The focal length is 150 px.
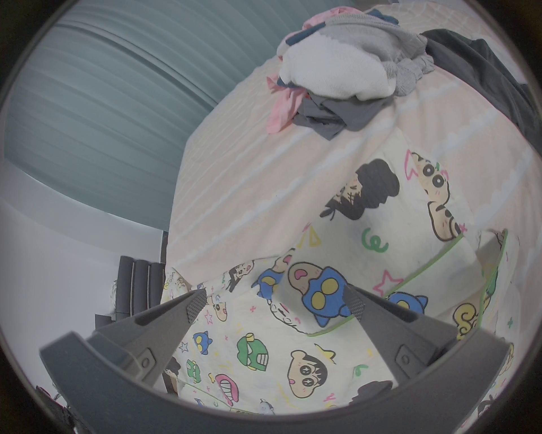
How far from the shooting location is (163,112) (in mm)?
791

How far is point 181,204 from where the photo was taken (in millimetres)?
449

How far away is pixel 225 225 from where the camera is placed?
245 mm

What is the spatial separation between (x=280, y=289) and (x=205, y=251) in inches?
7.67

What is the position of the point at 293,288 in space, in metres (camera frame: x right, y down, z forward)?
(0.019, 0.061, 0.117)

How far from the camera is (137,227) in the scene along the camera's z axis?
4.538 ft

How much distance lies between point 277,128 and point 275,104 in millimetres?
71

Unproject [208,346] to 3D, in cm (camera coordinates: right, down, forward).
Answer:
(-10.2, 21.0, 17.9)

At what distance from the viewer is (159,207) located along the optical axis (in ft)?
4.803

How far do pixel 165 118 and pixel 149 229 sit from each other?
4.458ft

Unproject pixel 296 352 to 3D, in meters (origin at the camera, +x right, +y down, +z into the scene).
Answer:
(0.025, 0.132, 0.111)

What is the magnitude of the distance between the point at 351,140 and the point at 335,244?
0.130m

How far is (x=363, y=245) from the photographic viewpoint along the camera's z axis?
103 mm

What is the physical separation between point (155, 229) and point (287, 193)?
6.839 feet

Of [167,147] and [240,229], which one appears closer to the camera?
[240,229]

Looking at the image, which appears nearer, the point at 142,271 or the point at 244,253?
the point at 244,253

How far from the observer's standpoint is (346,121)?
5.74 inches

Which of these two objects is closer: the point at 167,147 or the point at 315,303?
the point at 315,303

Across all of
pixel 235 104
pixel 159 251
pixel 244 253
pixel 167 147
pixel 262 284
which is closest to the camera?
pixel 262 284

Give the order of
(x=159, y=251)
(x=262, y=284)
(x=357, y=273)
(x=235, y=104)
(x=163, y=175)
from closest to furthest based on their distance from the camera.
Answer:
(x=357, y=273)
(x=262, y=284)
(x=235, y=104)
(x=163, y=175)
(x=159, y=251)

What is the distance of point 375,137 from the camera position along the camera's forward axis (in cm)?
13.3

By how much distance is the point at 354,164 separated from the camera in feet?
0.460
